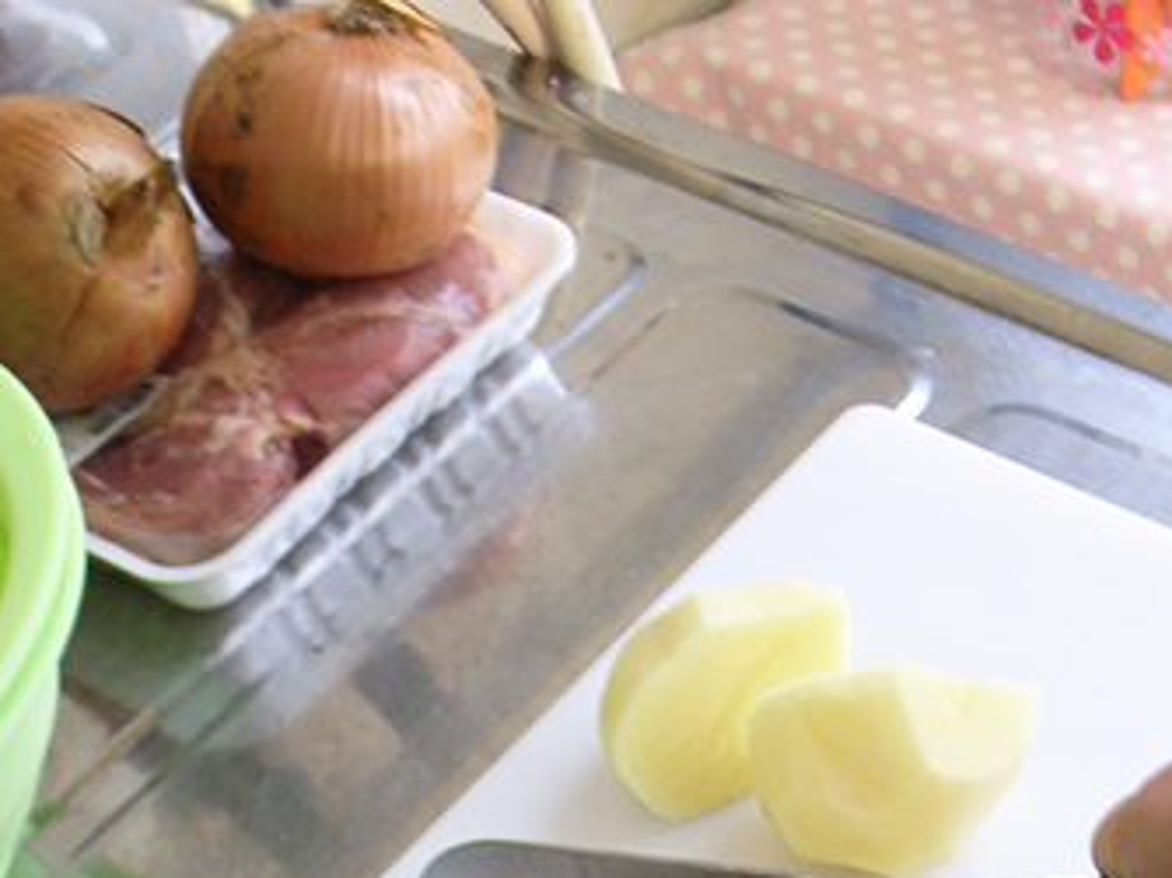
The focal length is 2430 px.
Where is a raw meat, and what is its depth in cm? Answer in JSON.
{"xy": [278, 390], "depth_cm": 73.4}
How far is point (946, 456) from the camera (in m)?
0.731
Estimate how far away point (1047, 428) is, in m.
0.755
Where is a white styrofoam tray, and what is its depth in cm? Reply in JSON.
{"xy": [372, 432], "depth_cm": 72.1}
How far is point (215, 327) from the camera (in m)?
0.759
